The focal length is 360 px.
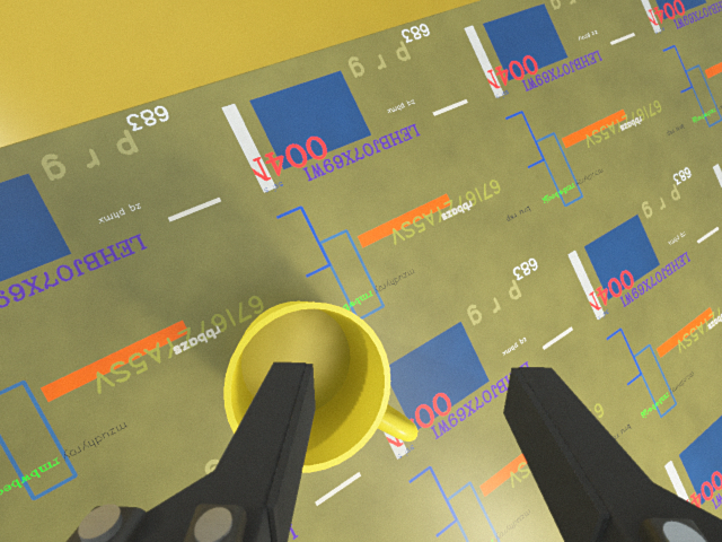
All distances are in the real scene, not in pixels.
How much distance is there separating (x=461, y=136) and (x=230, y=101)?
178 millimetres

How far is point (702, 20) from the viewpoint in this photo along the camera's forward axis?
379 mm

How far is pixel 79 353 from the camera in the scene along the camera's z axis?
0.211m

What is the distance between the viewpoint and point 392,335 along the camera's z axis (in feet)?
0.862

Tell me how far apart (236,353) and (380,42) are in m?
0.256

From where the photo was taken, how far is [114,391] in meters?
0.214

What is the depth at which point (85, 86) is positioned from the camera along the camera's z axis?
0.762m

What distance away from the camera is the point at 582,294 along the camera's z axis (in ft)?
1.020

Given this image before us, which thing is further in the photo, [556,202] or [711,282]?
[711,282]

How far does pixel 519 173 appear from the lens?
0.303 meters

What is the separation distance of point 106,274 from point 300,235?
0.121 meters

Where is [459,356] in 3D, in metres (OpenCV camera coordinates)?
(0.076, 0.066, 0.276)

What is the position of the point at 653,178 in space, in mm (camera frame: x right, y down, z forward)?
(282, -89, 343)

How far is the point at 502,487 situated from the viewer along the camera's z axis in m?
0.277

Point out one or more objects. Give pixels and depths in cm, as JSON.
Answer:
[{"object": "mug", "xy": [336, 376], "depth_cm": 24.6}]

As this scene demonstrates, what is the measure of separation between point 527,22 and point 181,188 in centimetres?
32.5

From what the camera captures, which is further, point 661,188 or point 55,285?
point 661,188

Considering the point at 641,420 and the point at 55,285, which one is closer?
the point at 55,285
